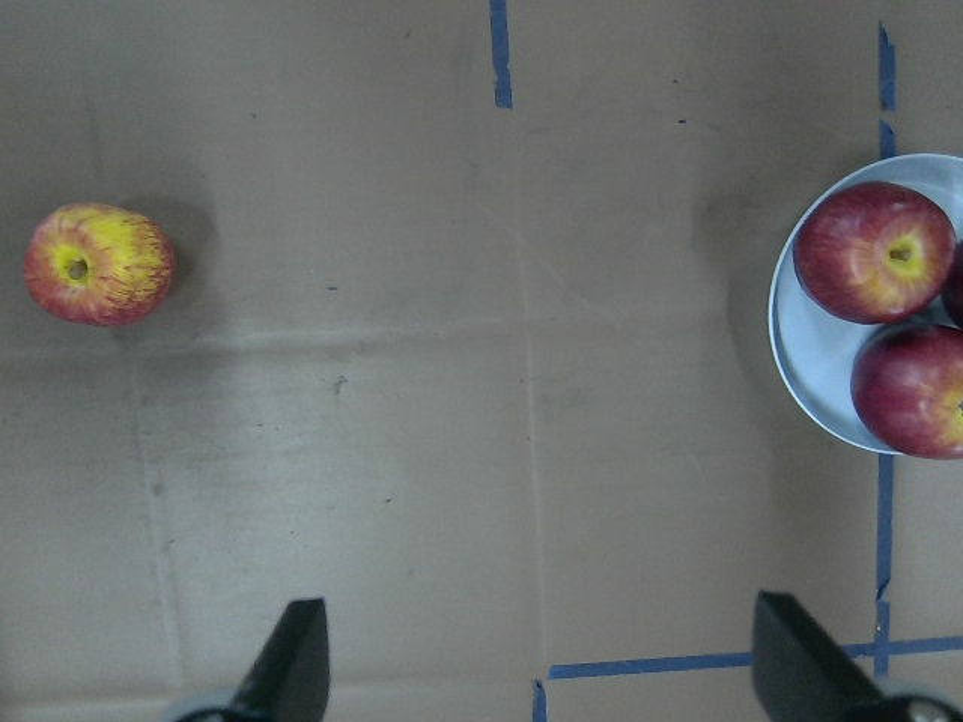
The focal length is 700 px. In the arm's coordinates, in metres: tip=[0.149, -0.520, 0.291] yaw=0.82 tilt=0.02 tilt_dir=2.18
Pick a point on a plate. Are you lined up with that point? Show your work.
Plate: pixel (817, 345)
Going straight down, the gripper lands at: (503, 419)
Offset right in the picture ≈ 0.201 m
Offset up in the picture ≈ 0.044 m
Picture right, in the arm's axes = (cos(yaw), sin(yaw)) = (cos(0.82), sin(0.82)) = (0.682, 0.731)
Picture up, in the arm's axes = (-sin(yaw), cos(yaw)) = (-0.731, 0.682)
Move = offset right × picture right + offset up × picture up = 0.201 × (0.682, 0.731) + 0.044 × (-0.731, 0.682) = (0.105, 0.177) m
Goal = tip + move = (0.149, -0.520) + (0.105, 0.177) = (0.254, -0.343) m
Distance to move = √(0.105² + 0.177²) = 0.206 m
Lined up (within 0.02 m)? 0.206 ≥ 0.02, so no
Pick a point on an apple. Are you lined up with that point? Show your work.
Apple: pixel (98, 263)
Going straight down, the gripper lands at: (503, 419)
Offset right in the picture ≈ -0.217 m
Offset up in the picture ≈ 0.099 m
Picture right, in the arm's axes = (cos(yaw), sin(yaw)) = (cos(0.82), sin(0.82)) = (0.682, 0.731)
Picture up, in the arm's axes = (-sin(yaw), cos(yaw)) = (-0.731, 0.682)
Move = offset right × picture right + offset up × picture up = -0.217 × (0.682, 0.731) + 0.099 × (-0.731, 0.682) = (-0.220, -0.091) m
Goal = tip + move = (0.149, -0.520) + (-0.220, -0.091) = (-0.071, -0.611) m
Distance to move = √((-0.220)² + (-0.091)²) = 0.238 m
Lined up (within 0.02 m)? 0.238 ≥ 0.02, so no
